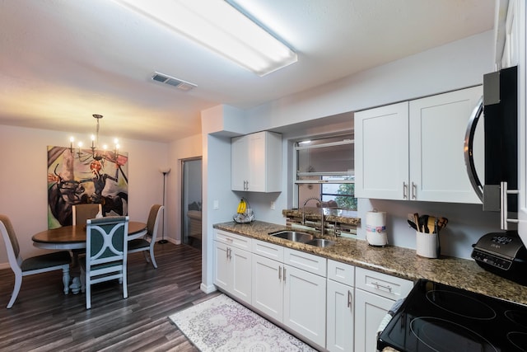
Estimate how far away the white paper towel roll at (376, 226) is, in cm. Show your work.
Edges: (375, 210), (376, 246)
Actual span ≈ 31.3 cm
Apparent span = √((376 - 375)² + (246 - 210)²) = 36 px
Focal length ≈ 240 px
Depth = focal length · actual span / apparent span = 240 · 31.3 / 36 = 208.7 cm
